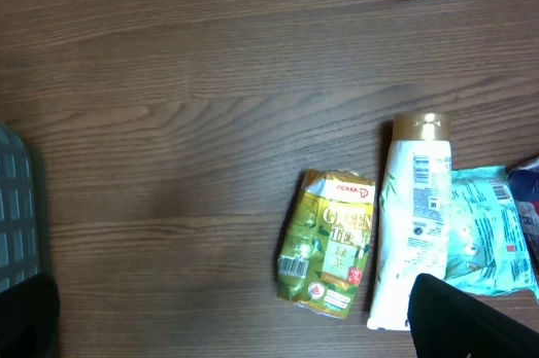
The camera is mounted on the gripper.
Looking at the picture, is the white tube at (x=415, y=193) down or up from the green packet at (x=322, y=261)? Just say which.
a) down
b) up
b)
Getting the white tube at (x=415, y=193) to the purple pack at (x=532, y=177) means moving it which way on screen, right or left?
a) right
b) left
a)
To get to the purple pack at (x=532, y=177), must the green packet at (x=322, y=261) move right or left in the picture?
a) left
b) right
b)
